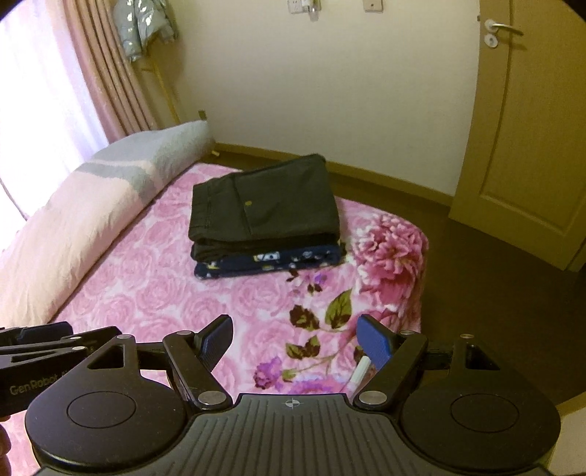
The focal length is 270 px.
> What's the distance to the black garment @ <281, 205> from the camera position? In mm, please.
roughly 547 millimeters
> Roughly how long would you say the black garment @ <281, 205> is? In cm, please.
roughly 30.9 centimeters
